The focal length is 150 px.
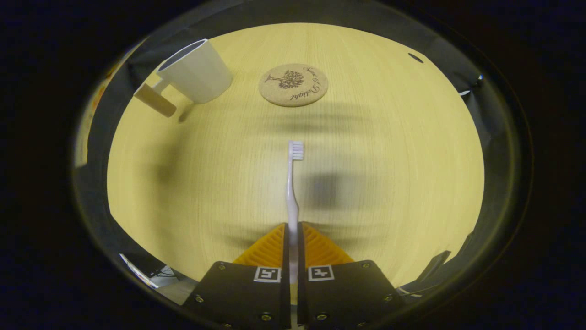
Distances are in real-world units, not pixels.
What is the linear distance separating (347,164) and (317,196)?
51 mm

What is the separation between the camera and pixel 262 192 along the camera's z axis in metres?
0.164

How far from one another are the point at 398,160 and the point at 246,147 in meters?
0.182

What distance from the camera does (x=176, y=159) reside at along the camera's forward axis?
7.25 inches

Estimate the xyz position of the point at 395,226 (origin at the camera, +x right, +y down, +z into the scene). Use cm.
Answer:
(12.7, 6.3, 13.8)

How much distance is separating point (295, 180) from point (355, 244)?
110mm

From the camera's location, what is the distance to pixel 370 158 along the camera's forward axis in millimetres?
149

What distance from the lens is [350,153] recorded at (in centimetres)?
15.3

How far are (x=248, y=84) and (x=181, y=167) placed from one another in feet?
0.567

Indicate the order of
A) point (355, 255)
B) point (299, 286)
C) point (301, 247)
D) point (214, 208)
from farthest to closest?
point (214, 208)
point (355, 255)
point (301, 247)
point (299, 286)

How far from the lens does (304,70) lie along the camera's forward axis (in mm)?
169

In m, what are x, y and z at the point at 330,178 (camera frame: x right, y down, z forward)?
(0.045, -0.001, 0.155)

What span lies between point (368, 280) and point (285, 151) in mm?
153

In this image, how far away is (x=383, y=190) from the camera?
0.145 meters

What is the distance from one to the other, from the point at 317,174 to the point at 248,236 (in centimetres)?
11.3

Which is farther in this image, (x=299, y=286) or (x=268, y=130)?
(x=268, y=130)

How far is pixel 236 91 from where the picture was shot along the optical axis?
18.0cm

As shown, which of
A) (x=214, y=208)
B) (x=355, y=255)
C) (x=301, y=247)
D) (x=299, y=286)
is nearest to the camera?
(x=299, y=286)

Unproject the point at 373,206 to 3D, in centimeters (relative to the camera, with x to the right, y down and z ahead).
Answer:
(9.5, 3.3, 14.6)

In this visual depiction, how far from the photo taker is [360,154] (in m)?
0.152

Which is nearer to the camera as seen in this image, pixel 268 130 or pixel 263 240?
pixel 263 240

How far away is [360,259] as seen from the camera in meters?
0.142

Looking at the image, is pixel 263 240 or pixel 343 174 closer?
pixel 263 240
